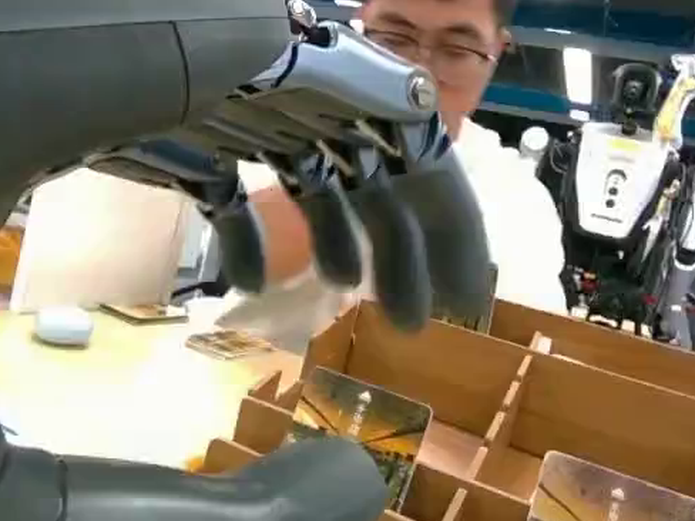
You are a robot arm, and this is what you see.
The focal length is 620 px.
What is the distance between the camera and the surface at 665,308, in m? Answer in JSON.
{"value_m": 1.916}
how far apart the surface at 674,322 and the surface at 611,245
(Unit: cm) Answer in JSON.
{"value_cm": 32.0}
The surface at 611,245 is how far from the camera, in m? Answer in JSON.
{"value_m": 1.916}
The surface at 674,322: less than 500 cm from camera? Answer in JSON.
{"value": true}
